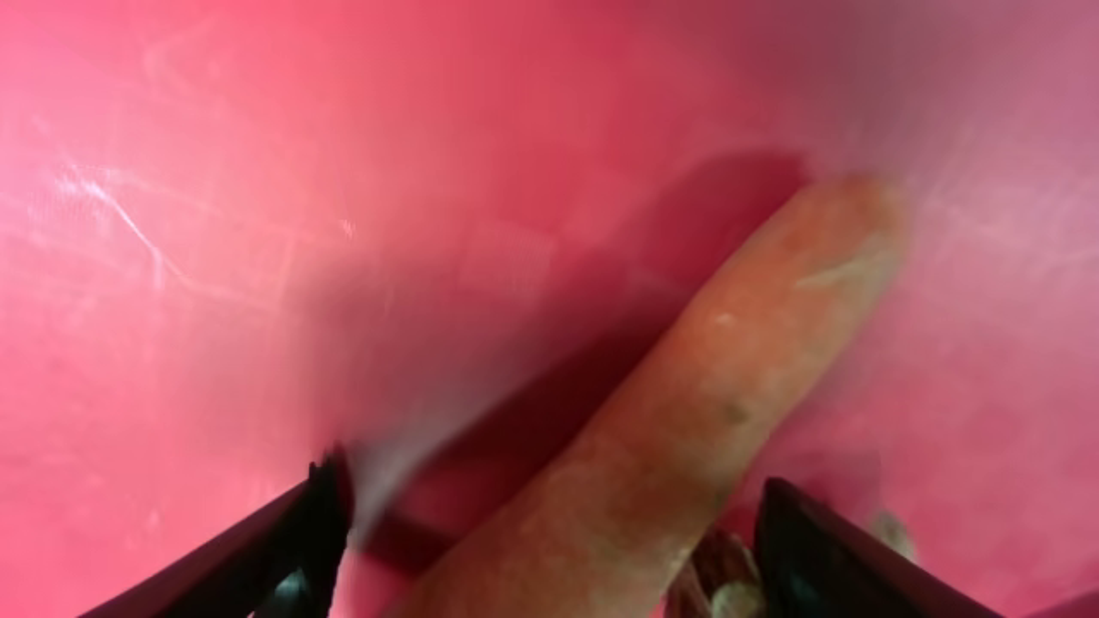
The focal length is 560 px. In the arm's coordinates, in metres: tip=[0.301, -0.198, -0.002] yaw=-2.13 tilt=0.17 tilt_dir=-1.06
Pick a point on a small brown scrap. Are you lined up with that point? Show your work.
Small brown scrap: pixel (730, 589)
Going straight down, the gripper lands at: (545, 507)
Gap right in the image ≈ 0.032 m
Gap up in the image ≈ -0.013 m
Image right, in the arm's axes = (cos(yaw), sin(yaw)) = (cos(-2.13), sin(-2.13)) = (-0.531, -0.848)
Image up, in the arm's axes = (-sin(yaw), cos(yaw)) = (0.848, -0.531)
Move = gap right · image right + gap up · image up = 0.032 · (-0.531, -0.848) + (-0.013) · (0.848, -0.531) = (-0.028, -0.020) m
Goal = tip + move = (0.301, -0.198) + (-0.028, -0.020) = (0.273, -0.218) m
Length of the move = √((-0.028)² + (-0.020)²) = 0.034 m
Lined up (within 0.02 m)? 0.034 ≥ 0.02, so no
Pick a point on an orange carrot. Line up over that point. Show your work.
Orange carrot: pixel (689, 428)
Going straight down, the gripper lands at: (545, 507)
Gap right in the image ≈ 0.019 m
Gap up in the image ≈ 0.022 m
Image right, in the arm's axes = (cos(yaw), sin(yaw)) = (cos(-2.13), sin(-2.13)) = (-0.531, -0.848)
Image up, in the arm's axes = (-sin(yaw), cos(yaw)) = (0.848, -0.531)
Move = gap right · image right + gap up · image up = 0.019 · (-0.531, -0.848) + 0.022 · (0.848, -0.531) = (0.009, -0.028) m
Goal = tip + move = (0.301, -0.198) + (0.009, -0.028) = (0.310, -0.226) m
Length of the move = √(0.009² + (-0.028)²) = 0.029 m
Lined up before the move (within 0.02 m)? 0.029 ≥ 0.02, so no
